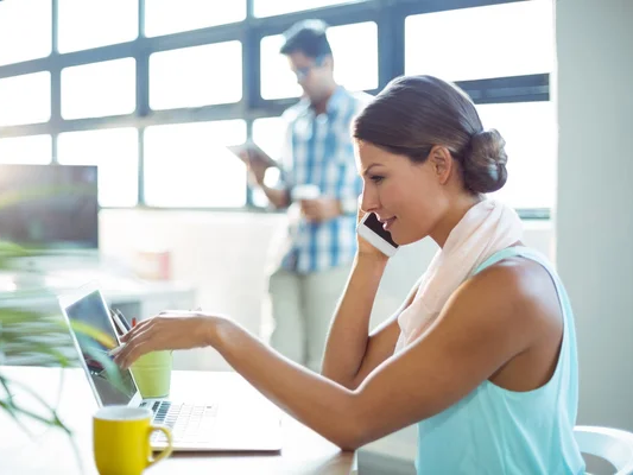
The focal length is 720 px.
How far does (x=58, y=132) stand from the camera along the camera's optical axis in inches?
171

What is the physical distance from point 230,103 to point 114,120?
0.83m

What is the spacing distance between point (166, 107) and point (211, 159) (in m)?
0.39

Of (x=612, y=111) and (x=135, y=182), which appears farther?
(x=135, y=182)

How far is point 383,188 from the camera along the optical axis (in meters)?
1.21

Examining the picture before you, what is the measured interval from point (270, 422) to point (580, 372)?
1306mm

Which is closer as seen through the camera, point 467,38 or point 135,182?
point 467,38

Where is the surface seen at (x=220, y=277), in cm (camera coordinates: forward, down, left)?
(343, 19, 46)

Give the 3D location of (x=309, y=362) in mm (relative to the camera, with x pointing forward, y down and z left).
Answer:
(2839, 494, 28)

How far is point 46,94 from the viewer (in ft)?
14.5

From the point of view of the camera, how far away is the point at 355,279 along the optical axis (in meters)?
1.44

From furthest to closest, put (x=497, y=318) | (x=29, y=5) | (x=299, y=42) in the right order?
(x=29, y=5) > (x=299, y=42) > (x=497, y=318)

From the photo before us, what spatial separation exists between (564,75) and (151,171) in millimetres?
2411

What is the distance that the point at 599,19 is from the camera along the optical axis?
2.10 metres

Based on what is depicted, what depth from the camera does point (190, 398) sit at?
1.29m

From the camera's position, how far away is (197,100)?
12.0 feet

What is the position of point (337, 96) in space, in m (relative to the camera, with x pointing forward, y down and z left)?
(2.61, -0.51, -0.08)

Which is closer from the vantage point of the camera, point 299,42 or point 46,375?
point 46,375

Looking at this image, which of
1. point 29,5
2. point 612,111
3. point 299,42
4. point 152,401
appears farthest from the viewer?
point 29,5

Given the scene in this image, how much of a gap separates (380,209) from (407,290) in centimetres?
154

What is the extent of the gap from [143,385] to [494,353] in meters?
0.63

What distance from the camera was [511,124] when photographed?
2.68 m

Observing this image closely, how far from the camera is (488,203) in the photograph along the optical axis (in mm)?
1182
